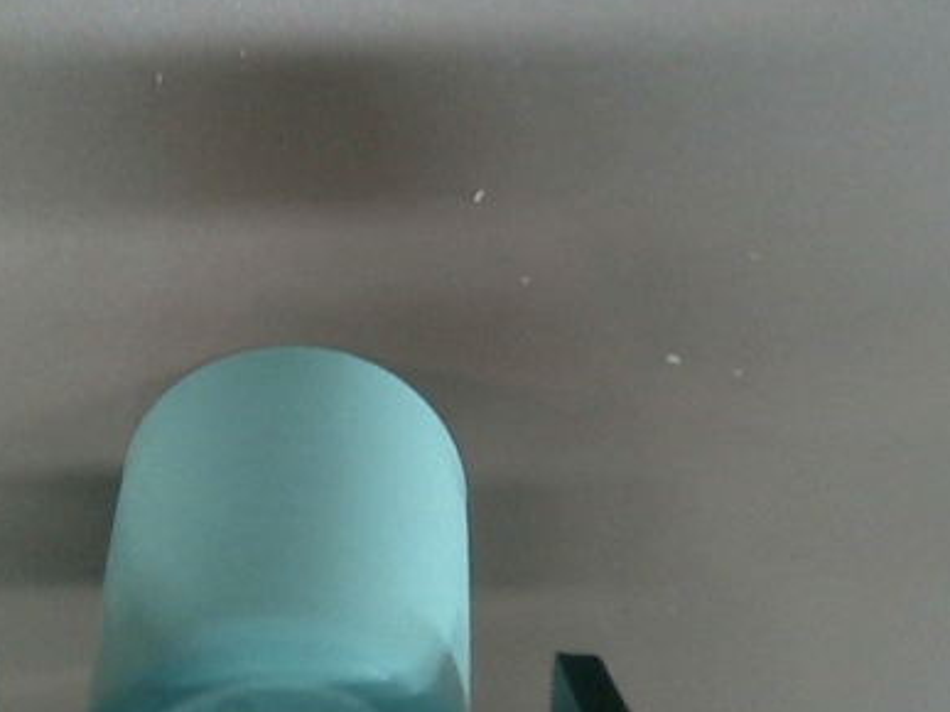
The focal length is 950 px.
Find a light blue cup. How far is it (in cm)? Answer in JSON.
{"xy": [281, 708], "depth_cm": 12.6}
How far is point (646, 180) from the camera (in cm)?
18.7
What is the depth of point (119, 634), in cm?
13.7
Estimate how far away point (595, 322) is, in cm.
19.7
